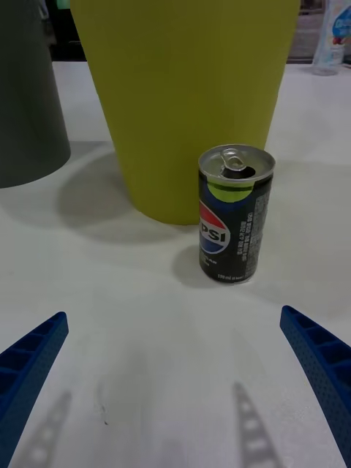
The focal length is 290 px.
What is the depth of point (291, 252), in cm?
26.8
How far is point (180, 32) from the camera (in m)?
0.18
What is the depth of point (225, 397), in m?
0.18
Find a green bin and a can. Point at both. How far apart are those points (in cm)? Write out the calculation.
Green bin: at (182, 94), depth ~ 21.1 cm
Can: at (235, 215), depth ~ 19.5 cm
Difference across the image ~ 9.7 cm
Depth difference = 21.1 - 19.5 = 1.6 cm
Distance = sqrt(difference across the image**2 + depth difference**2) = sqrt(9.7**2 + 1.6**2) = 9.8 cm
